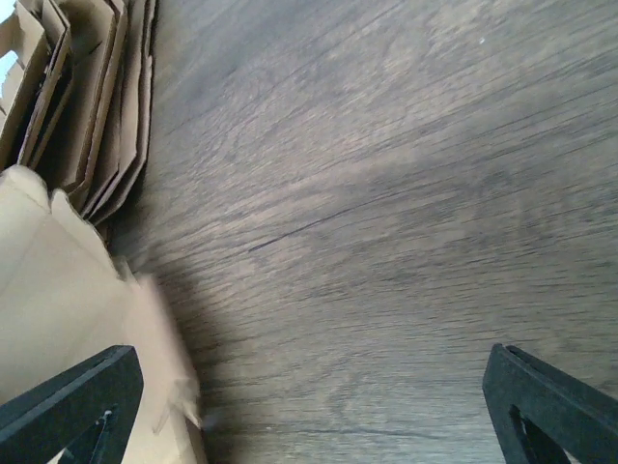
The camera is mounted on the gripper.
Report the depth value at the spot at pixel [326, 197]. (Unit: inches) Somewhere near 8.2 in.
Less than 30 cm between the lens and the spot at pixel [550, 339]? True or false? true
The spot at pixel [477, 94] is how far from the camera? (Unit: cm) Roughly 16.8 cm from the viewpoint.
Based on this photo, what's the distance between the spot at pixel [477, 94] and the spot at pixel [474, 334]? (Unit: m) Around 0.105 m, point to point.
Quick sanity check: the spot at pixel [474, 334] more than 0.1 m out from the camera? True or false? true
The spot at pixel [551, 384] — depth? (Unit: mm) Somewhere near 73 mm.
